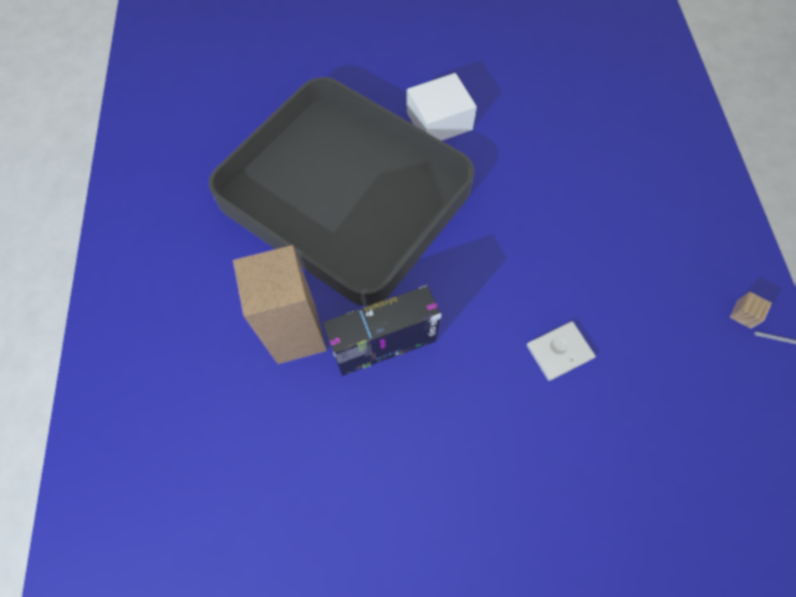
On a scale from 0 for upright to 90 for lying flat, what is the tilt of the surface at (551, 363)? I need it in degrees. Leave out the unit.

89

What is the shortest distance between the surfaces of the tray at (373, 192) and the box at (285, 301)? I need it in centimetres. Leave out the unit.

3

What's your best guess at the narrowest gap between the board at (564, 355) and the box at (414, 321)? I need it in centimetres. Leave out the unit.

12

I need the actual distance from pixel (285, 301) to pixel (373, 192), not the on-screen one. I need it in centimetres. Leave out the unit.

30

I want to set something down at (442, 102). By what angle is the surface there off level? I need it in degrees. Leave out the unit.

0

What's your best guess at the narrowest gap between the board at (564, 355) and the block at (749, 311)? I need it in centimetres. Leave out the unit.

19

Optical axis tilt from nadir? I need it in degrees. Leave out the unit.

23

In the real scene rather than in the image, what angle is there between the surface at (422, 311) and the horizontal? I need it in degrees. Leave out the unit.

0

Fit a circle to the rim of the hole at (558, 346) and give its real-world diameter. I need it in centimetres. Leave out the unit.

2

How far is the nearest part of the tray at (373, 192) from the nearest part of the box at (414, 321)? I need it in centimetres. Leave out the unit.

4

